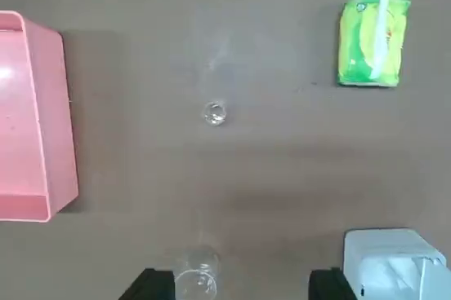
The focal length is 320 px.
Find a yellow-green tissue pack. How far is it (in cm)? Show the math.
Position in the image: (372, 22)
Endpoints: (340, 37), (403, 40)
Span in the image = sqrt((403 - 340)^2 + (40 - 37)^2) = 63 px
True span ≈ 9.8 cm
Distance from the camera = focal length * true span / span in the image = 320 * 9.8 / 63 = 49.8 cm
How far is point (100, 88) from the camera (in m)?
0.566
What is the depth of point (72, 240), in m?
0.642
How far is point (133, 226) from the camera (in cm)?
63.4
